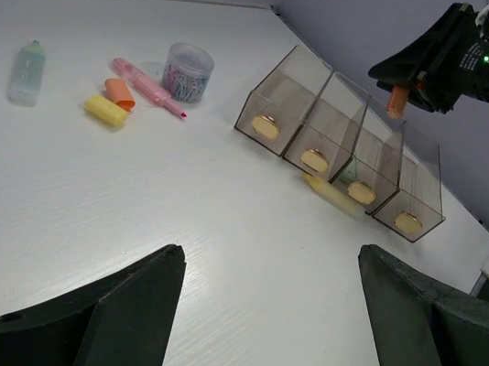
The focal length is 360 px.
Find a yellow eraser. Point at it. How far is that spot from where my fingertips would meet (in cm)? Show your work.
Where the fingertips would meet: pixel (270, 251), depth ~ 14.9 cm
Yellow eraser: pixel (97, 105), depth ~ 38.7 cm
Ahead = object depth - fingertip depth = 38.7 - 14.9 = 23.8 cm
Right of the fingertips ~ -19.8 cm
Down from the fingertips ~ -13.2 cm
Distance = sqrt(ahead**2 + right**2 + down**2) = sqrt(23.8**2 + (-19.8)**2 + (-13.2)**2) = 33.7 cm
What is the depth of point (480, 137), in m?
0.674
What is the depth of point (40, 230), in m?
0.296
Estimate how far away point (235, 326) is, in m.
0.328
